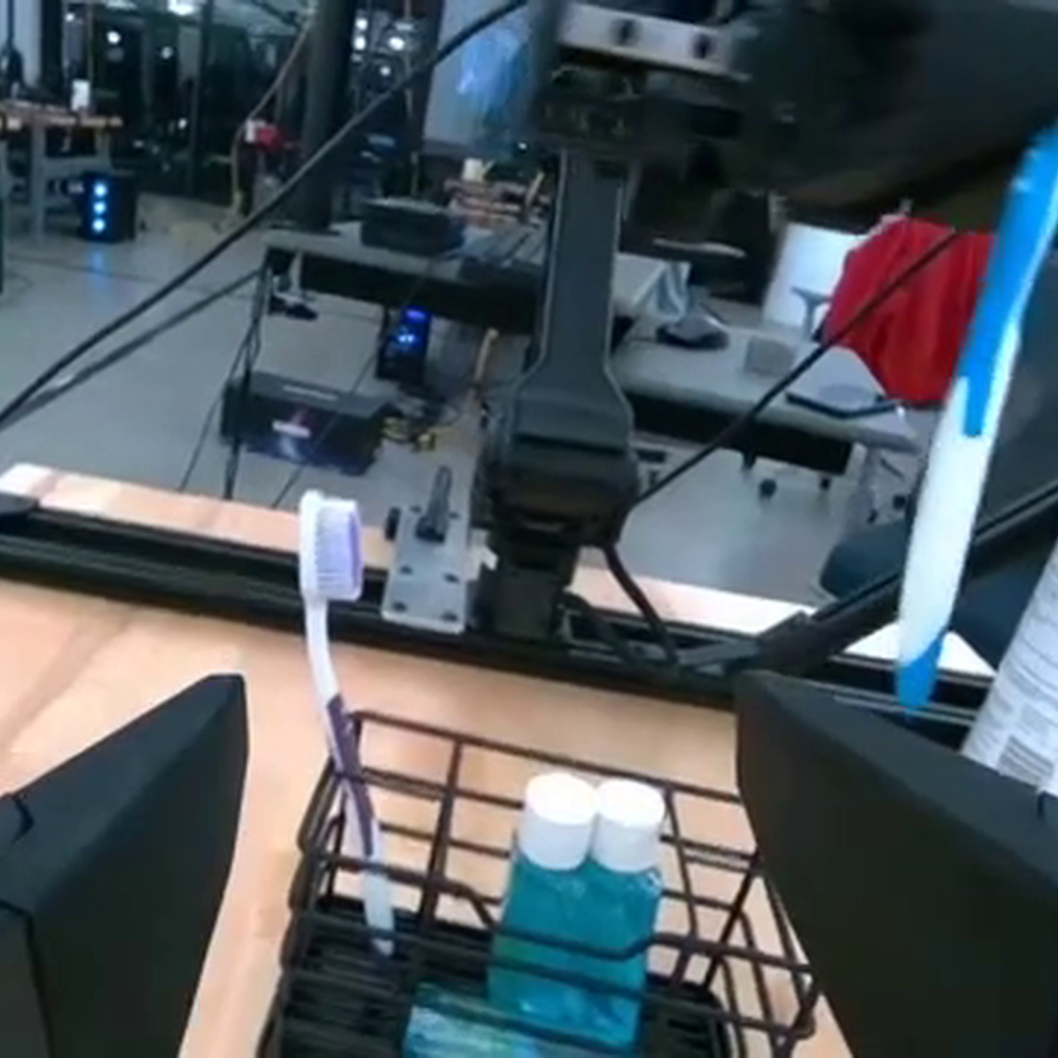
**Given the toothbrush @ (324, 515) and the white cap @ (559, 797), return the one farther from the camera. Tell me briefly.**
That would be the white cap.

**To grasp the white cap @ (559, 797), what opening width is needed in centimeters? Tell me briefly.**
It measures about 2.2 cm.

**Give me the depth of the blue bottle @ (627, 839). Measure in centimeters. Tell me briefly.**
Roughly 29.4 cm from the viewpoint.

